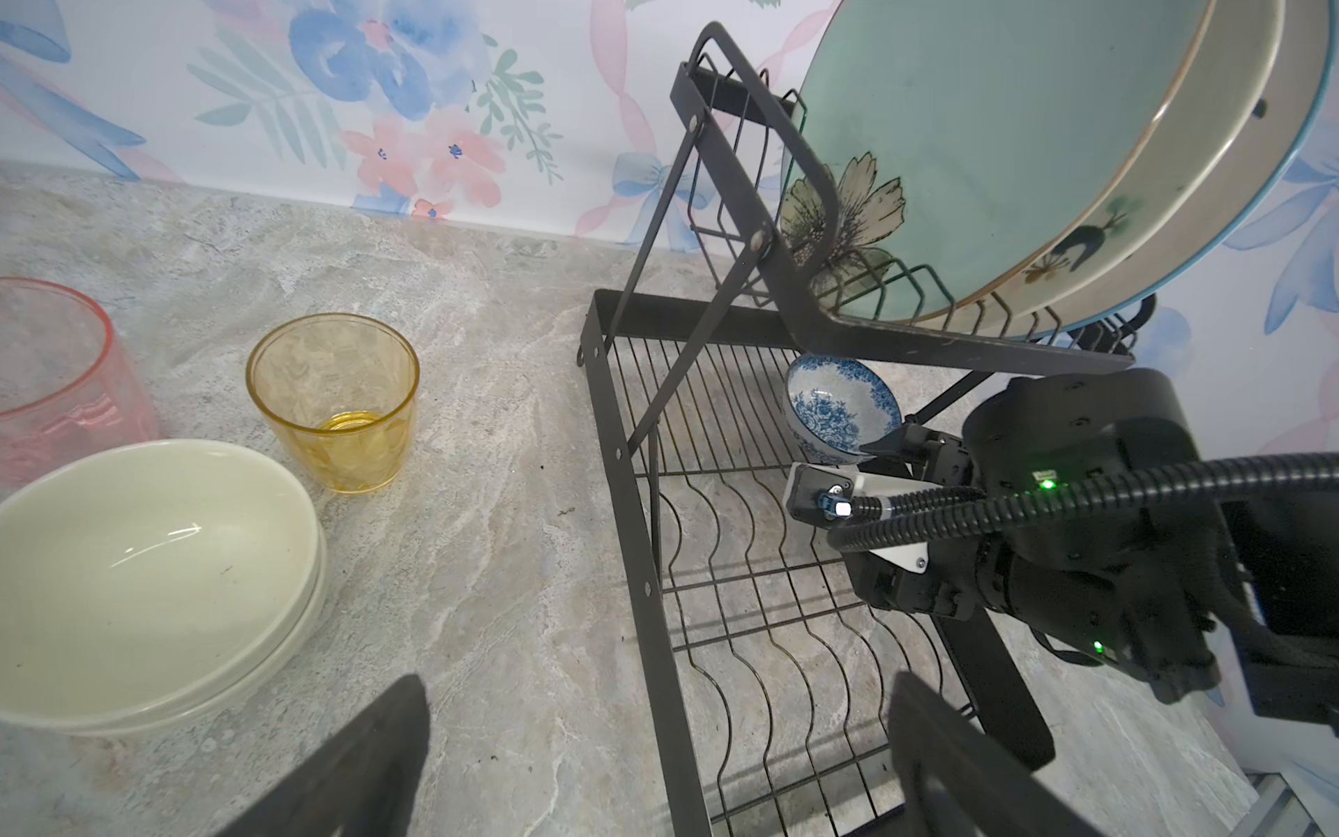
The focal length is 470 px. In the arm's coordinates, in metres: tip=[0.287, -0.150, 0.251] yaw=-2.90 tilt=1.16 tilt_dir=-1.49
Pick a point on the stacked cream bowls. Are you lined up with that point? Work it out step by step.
Stacked cream bowls: pixel (145, 572)
Where the gripper would land if it went straight down: (512, 781)
Gap right in the picture: about -0.197 m
Gap up in the picture: about 0.077 m
Picture right, in the arm's axes = (cos(yaw), sin(yaw)) = (cos(-2.90), sin(-2.90)) = (-0.971, -0.239)
Picture up, in the arm's axes = (-sin(yaw), cos(yaw)) = (0.239, -0.971)
Move = gap right * picture right + gap up * picture up = -0.197 * (-0.971, -0.239) + 0.077 * (0.239, -0.971) = (0.210, -0.028) m
Goal = tip + move = (0.287, -0.150) + (0.210, -0.028) = (0.497, -0.178) m
Length of the move = sqrt(0.210^2 + (-0.028)^2) = 0.212 m
Lined up (within 0.02 m)? 0.212 >= 0.02, so no
